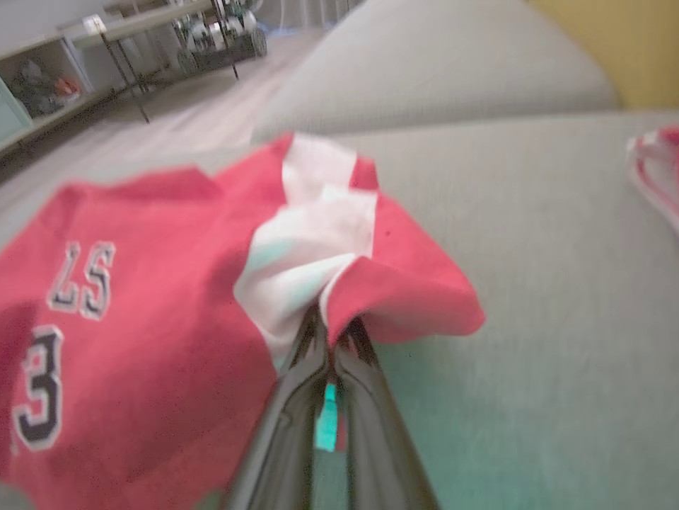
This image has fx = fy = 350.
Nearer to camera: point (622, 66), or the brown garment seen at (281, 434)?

not in view

